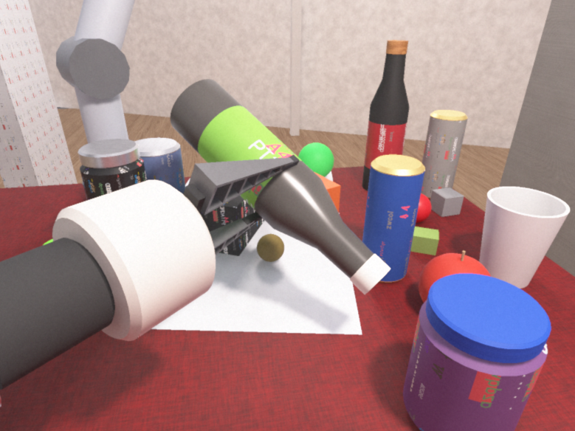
Can you see whether the spot at (128, 195) or the cube at (446, 201) is farther from the camera? Return JSON.
=> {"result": "cube at (446, 201)"}
Can you see whether the spot at (562, 240) or the spot at (94, 60) is farther from the camera? Return JSON.
=> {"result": "spot at (562, 240)"}
Can you see whether the bottle at (388, 109) or the spot at (464, 181) is farther from the camera? Return JSON.
=> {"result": "spot at (464, 181)"}
Can you see whether the spot at (269, 147) or the can at (442, 149) is farther from the camera? Return JSON.
=> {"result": "can at (442, 149)"}
Can you see whether the spot at (35, 198) or the spot at (478, 229) is farther from the camera? Return JSON.
=> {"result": "spot at (35, 198)"}
